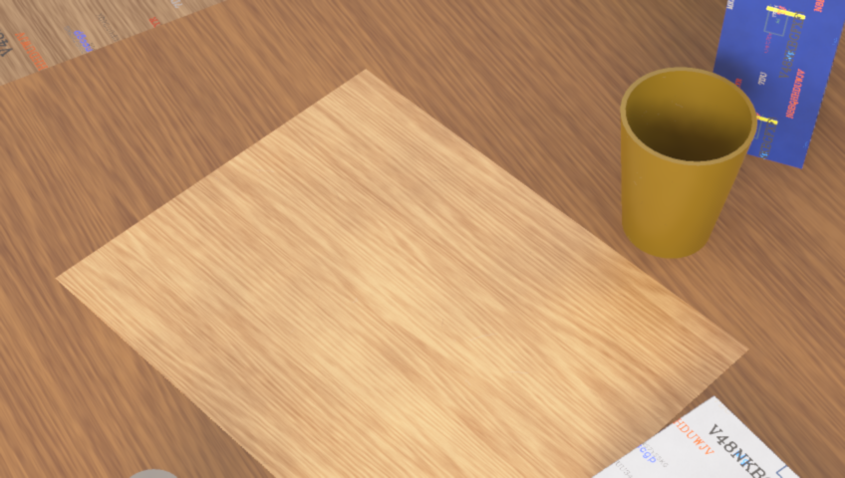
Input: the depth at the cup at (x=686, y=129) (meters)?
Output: 1.095m
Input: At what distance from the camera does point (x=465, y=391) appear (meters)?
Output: 1.028m
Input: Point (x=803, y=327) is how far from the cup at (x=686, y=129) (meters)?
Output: 0.140m
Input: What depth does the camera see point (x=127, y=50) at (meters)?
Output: 1.203m
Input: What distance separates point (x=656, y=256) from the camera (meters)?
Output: 1.099m
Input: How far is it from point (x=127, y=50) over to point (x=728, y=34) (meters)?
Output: 0.405m
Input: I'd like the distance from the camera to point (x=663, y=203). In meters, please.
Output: 1.052m
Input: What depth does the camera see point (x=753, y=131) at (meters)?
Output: 1.034m
